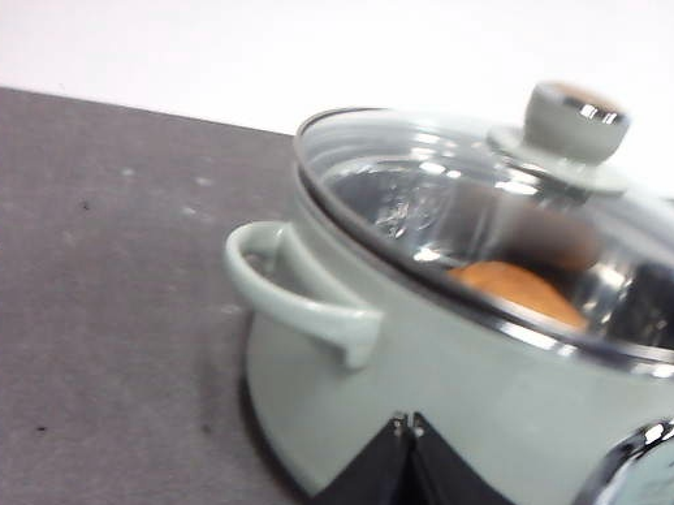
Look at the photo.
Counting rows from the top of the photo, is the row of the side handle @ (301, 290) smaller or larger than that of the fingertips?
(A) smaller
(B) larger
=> A
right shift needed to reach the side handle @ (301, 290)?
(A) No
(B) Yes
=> A
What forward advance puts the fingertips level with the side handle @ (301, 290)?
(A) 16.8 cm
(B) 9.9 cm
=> B
